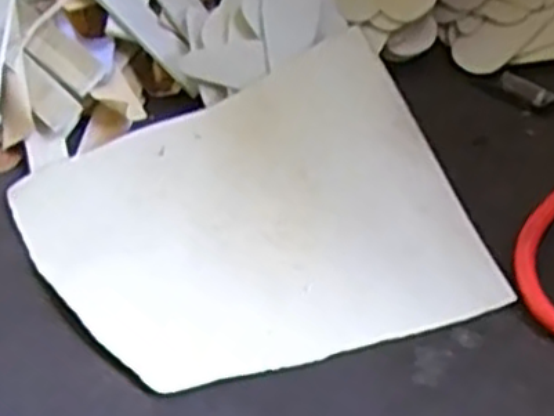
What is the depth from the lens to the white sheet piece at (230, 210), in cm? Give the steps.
Edge pixels: (78, 322), (436, 158)
Physical size across the line of sight ≈ 18.9 cm
Apparent size = √((436 - 78)² + (322 - 158)²) = 394 px
Focal length ≈ 860 px
Distance = focal length · physical size / apparent size = 860 · 18.9 / 394 = 41.3 cm
